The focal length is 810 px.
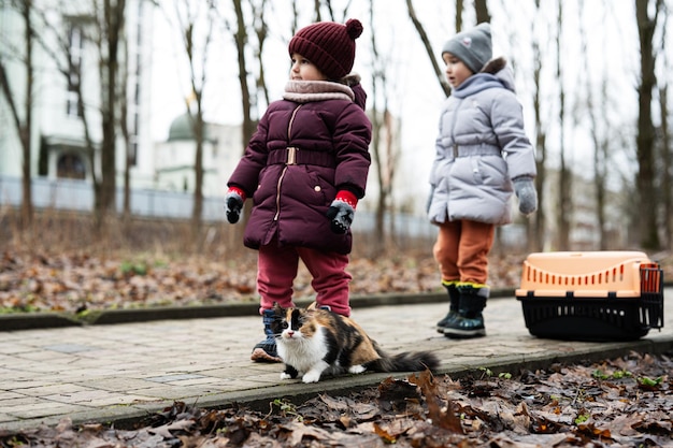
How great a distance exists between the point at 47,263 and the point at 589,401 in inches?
328

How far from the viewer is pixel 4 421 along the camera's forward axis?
2.96 m

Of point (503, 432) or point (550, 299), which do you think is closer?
point (503, 432)

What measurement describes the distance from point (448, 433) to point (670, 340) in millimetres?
3485

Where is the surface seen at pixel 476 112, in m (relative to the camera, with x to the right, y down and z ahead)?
(0.99, -0.79, 5.68)

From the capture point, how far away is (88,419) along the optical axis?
2.97 m

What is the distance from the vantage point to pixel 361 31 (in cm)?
453

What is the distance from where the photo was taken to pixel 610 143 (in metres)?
45.3

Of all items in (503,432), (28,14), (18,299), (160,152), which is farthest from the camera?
(160,152)

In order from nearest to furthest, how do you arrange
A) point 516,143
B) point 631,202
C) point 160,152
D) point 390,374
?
point 390,374
point 516,143
point 631,202
point 160,152

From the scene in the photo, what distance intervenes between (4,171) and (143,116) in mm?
11400

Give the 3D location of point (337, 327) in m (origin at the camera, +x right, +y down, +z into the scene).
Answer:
(0.00, 0.48, 3.79)

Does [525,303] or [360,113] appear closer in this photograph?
[360,113]

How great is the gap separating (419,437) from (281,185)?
1.78m

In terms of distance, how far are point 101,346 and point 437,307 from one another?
4.21 metres

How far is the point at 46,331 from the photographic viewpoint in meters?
6.28

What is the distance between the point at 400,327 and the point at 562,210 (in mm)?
16535

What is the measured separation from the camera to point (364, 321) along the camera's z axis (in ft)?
23.5

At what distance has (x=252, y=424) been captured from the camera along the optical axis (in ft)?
10.2

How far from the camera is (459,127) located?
5.75 m

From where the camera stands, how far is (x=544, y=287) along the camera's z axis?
5621 millimetres

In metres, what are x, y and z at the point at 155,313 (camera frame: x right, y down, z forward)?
(-1.59, 0.78, 7.07)

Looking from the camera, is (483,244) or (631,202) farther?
(631,202)
